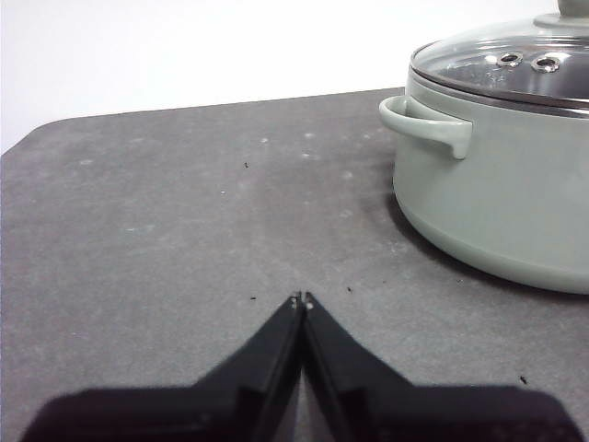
Is the steamer located at (497,184) in front of the point at (382,197), as seen from the camera? (Y/N) Y
The steamer located at (497,184) from the point at (382,197), distance? No need to be exact. around 18 centimetres
Checking: how far is the point at (121,246) from my camera right now? No need to be exact. around 38 centimetres
From the camera's viewpoint, is the point at (213,331) closer in than the point at (370,21)? (Y/N) Y
From the camera, how far is the point at (392,237)? No need to be exact. around 37 centimetres
The point at (567,342) is how far from the camera? No need to be exact. around 26 centimetres
From this vantage point, how far off is the point at (56,140)? No need to be exact. around 65 centimetres
